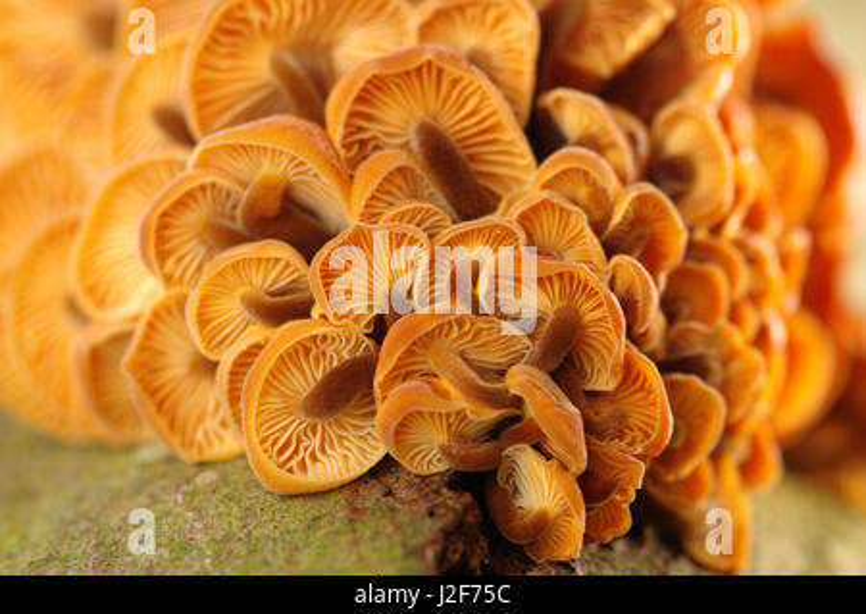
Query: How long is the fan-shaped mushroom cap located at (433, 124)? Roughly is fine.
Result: 0.03 m
